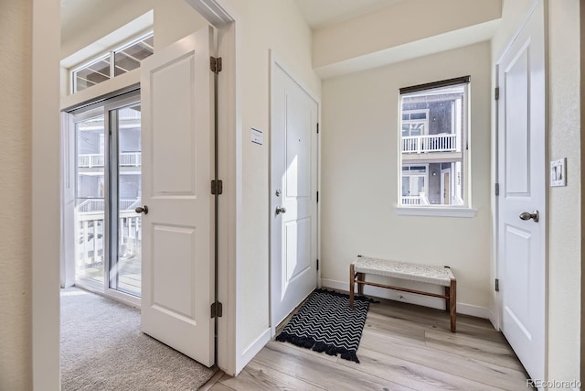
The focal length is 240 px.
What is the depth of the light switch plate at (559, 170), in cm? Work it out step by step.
Opposite edges: (558, 159), (558, 186)
Actual span ≈ 12.7 cm
Apparent span = 186 - 159 = 27 px
Distance = focal length * actual span / apparent span = 240 * 12.7 / 27 = 112.9 cm
